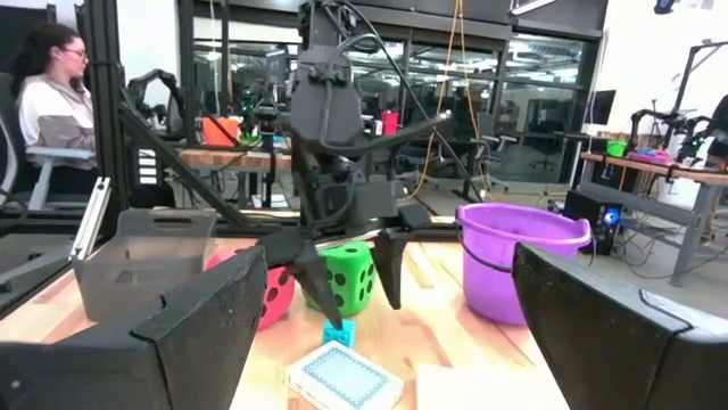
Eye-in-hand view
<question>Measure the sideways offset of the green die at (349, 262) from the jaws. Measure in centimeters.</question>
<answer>Probably 2.4 centimeters to the left.</answer>
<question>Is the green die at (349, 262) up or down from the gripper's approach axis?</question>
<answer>You'd move down.</answer>
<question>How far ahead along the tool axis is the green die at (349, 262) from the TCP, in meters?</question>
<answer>Roughly 0.313 meters ahead of the tips.</answer>
